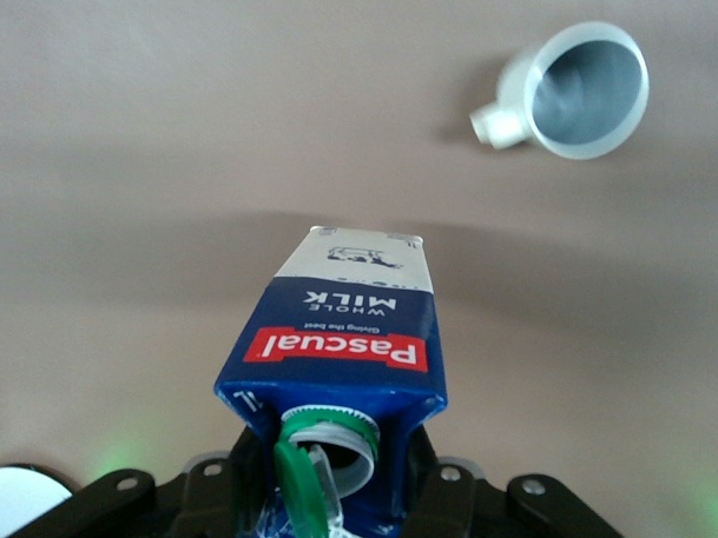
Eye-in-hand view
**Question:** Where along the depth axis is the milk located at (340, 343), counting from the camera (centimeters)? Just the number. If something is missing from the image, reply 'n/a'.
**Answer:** 14.4

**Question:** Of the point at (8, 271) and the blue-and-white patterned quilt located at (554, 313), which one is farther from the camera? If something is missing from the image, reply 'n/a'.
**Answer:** n/a

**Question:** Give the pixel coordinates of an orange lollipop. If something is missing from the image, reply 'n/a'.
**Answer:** n/a

